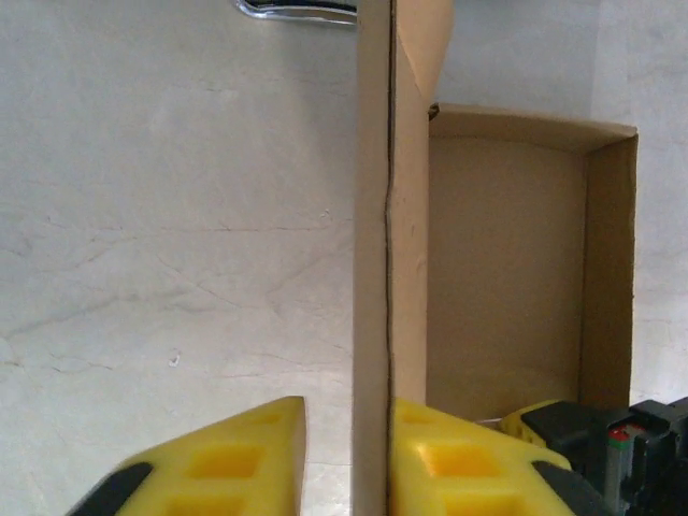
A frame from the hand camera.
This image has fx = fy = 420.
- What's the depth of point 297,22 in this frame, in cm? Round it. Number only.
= 24
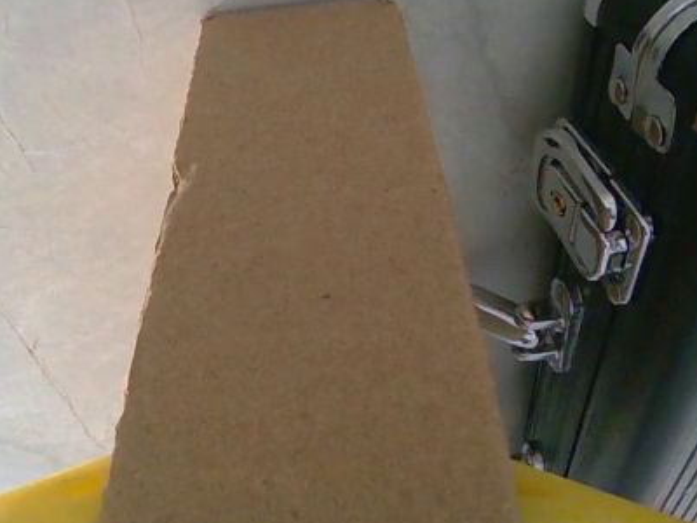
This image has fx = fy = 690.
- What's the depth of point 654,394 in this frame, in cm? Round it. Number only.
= 17
